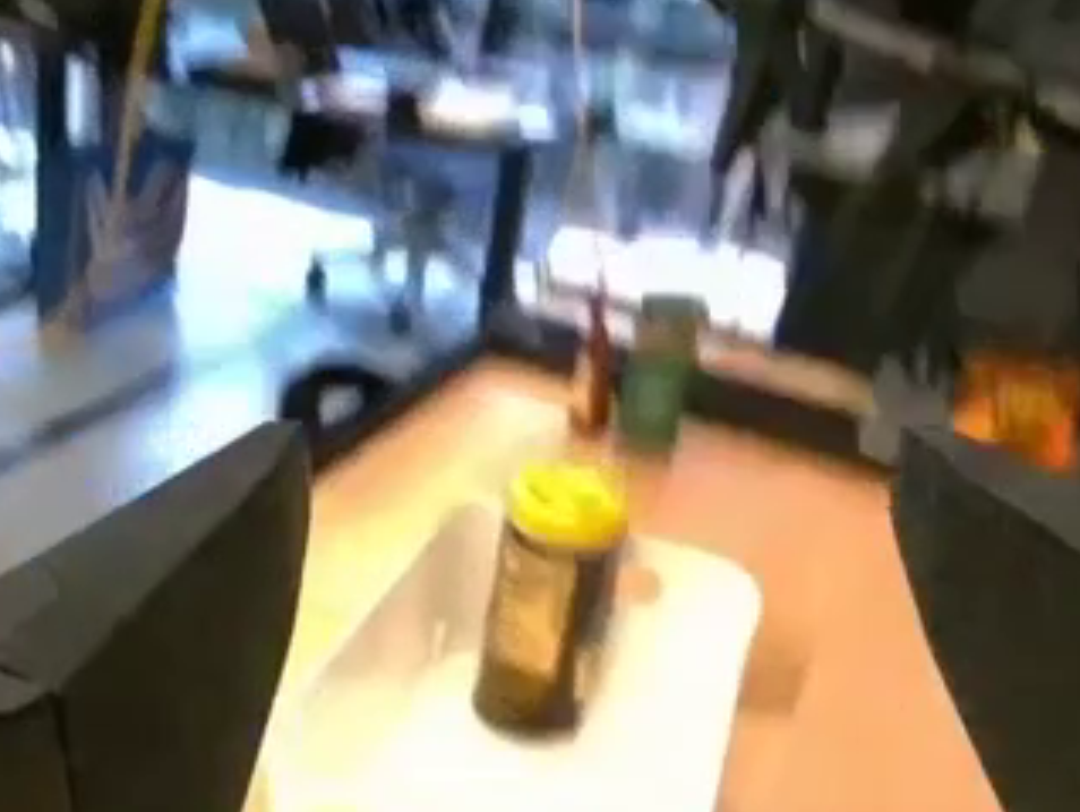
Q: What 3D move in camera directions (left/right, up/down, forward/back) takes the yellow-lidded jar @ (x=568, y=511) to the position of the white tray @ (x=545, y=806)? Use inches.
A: 0.4 inches left; 4.5 inches down; 0.3 inches back
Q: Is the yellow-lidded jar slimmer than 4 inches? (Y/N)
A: Y
